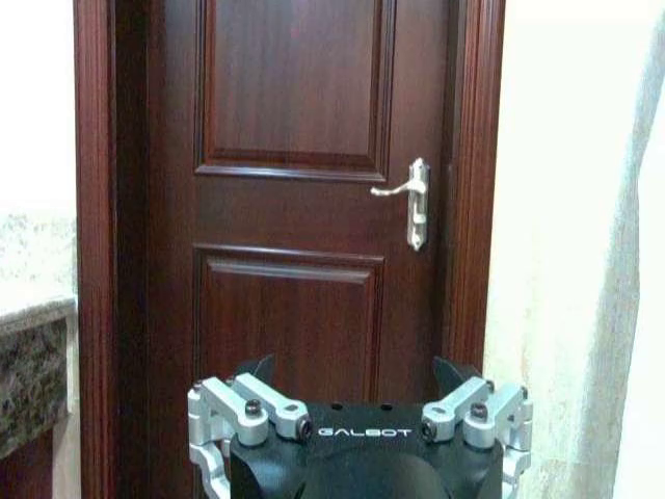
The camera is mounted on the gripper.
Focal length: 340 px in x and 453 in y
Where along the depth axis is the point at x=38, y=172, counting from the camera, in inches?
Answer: I'd estimate 27.0 in.
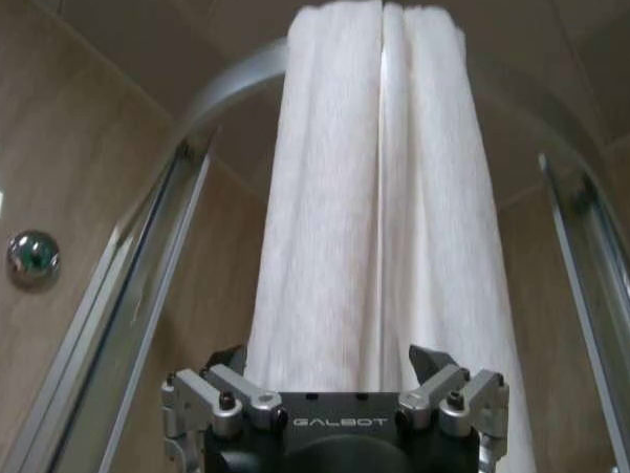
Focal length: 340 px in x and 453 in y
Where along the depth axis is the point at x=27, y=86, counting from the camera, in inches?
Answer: I'd estimate 30.8 in.
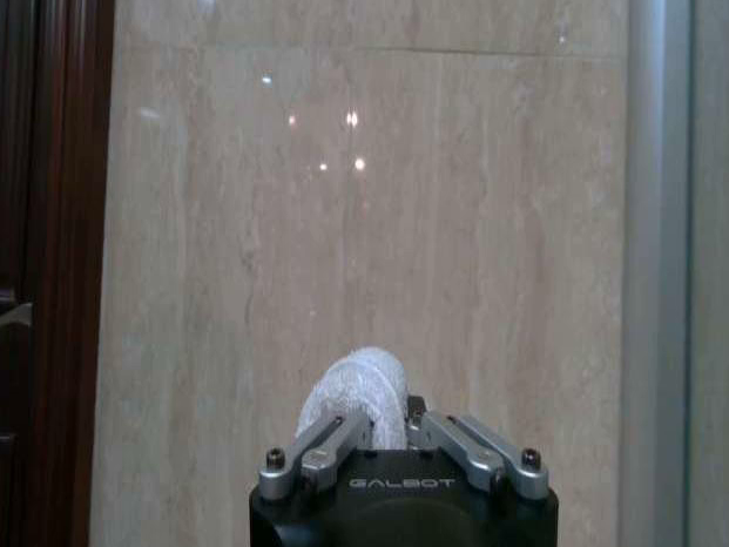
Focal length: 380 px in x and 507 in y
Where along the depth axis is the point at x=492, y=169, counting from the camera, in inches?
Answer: I'd estimate 13.4 in.
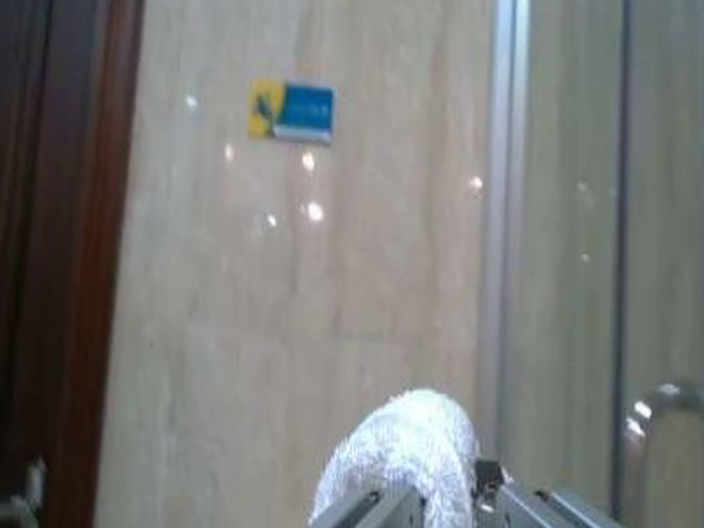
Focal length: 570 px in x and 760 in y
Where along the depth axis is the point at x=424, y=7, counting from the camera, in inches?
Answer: I'd estimate 32.8 in.
